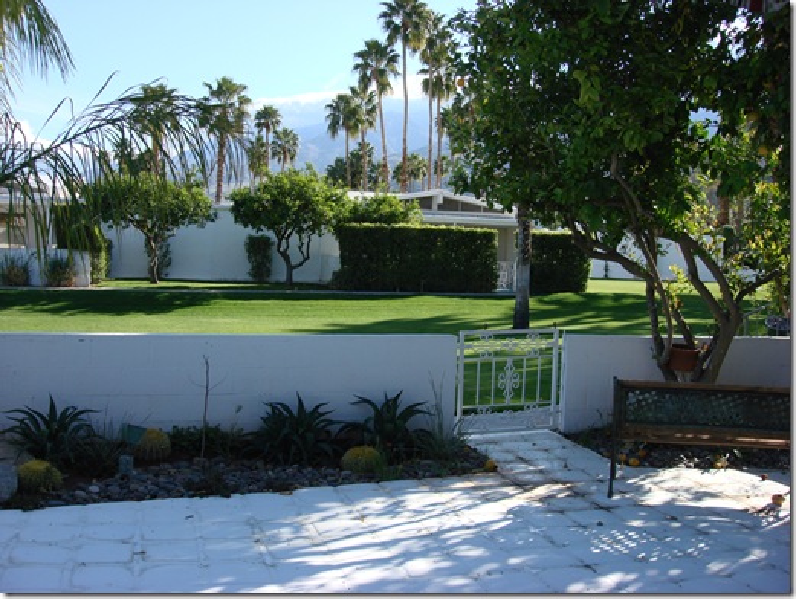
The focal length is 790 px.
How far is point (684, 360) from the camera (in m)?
7.93
